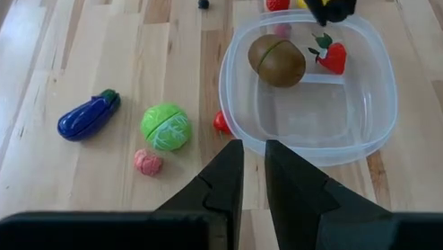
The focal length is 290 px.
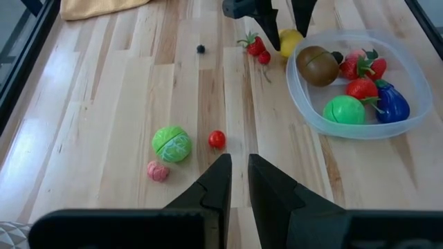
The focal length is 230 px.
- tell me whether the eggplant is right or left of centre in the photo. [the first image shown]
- Left
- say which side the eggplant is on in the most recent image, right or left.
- Right
